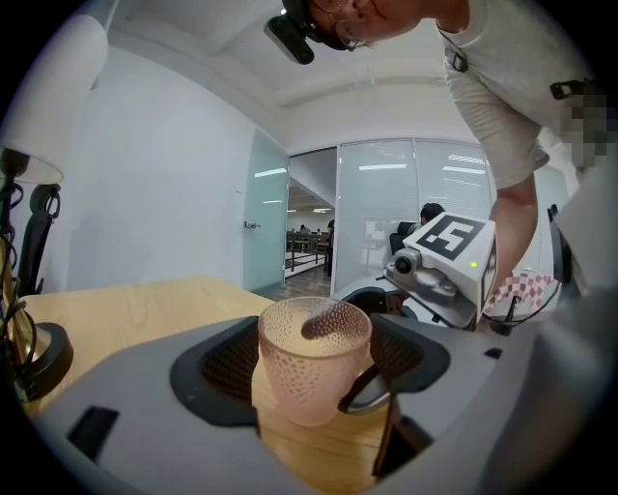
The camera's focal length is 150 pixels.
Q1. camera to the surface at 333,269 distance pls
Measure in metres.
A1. about 2.196 metres

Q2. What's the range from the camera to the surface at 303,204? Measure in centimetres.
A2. about 436.3 centimetres

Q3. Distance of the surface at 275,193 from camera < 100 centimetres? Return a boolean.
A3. false

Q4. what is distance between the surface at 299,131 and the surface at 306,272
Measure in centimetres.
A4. about 309.9 centimetres

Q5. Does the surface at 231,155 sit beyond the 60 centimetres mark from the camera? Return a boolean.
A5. true

